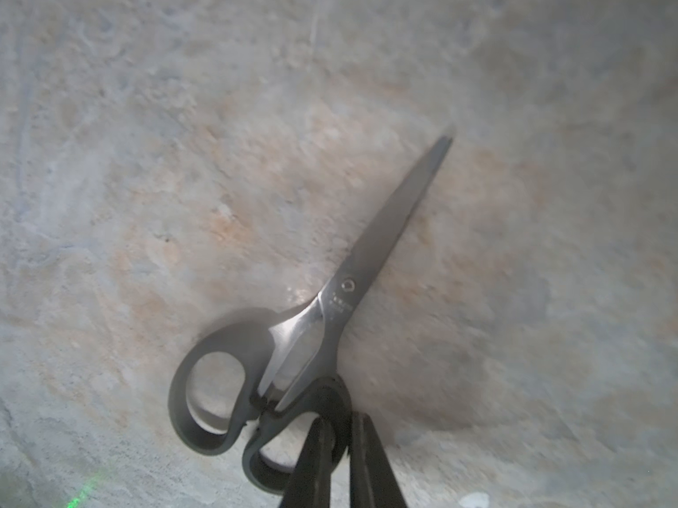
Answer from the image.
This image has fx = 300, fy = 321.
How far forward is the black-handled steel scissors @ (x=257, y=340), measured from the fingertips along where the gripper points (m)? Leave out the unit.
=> 0.011
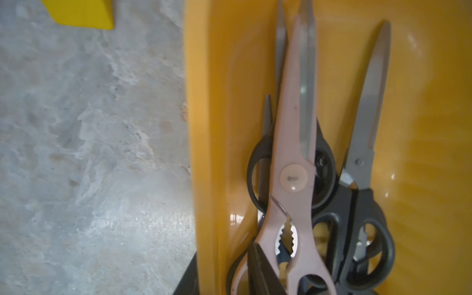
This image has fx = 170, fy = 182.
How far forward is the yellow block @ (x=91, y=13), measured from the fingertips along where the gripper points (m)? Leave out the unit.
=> 0.047
